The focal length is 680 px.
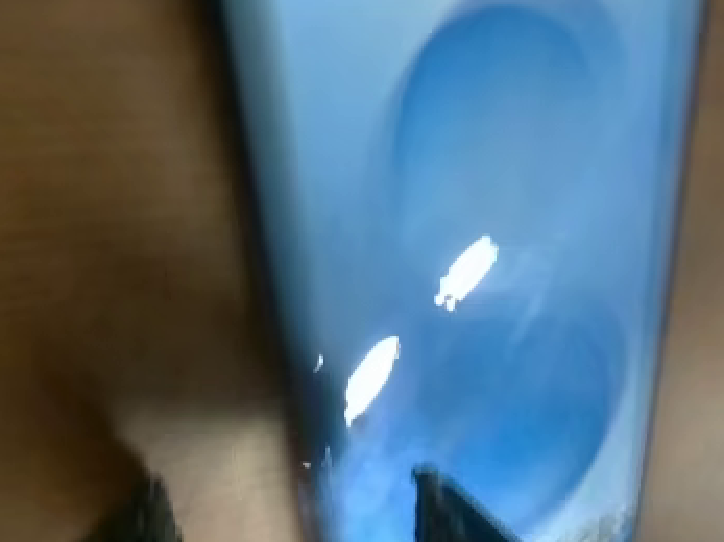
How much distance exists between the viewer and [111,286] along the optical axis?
0.084 m

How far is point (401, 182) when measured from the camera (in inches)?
3.89

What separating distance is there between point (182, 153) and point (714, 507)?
189 millimetres

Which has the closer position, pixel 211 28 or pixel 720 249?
pixel 211 28

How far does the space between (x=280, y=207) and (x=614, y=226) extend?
68mm

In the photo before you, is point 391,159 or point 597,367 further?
point 597,367

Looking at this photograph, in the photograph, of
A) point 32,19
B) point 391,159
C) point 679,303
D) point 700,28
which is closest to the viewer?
point 32,19

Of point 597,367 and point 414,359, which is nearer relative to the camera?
point 414,359

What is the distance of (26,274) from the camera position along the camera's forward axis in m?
0.077

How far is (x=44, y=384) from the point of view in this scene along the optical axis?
0.272ft

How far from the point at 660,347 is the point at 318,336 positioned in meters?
0.091

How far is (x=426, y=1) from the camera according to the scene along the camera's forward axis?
0.296 ft

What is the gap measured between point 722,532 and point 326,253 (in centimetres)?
17.9

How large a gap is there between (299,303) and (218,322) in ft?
0.039

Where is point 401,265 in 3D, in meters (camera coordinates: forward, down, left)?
(0.104, -0.001, -0.006)

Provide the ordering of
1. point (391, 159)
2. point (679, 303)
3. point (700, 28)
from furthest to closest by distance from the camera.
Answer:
1. point (679, 303)
2. point (700, 28)
3. point (391, 159)

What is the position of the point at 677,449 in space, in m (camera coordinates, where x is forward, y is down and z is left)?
(0.177, 0.045, -0.079)

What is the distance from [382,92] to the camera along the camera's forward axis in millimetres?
92

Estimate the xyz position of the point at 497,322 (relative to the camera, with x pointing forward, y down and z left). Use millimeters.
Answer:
(119, 9, -23)

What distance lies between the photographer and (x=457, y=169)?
0.104 meters

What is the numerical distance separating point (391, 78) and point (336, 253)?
0.025 metres

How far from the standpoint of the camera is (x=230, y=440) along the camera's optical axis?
10.2cm

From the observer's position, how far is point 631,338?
0.145 meters
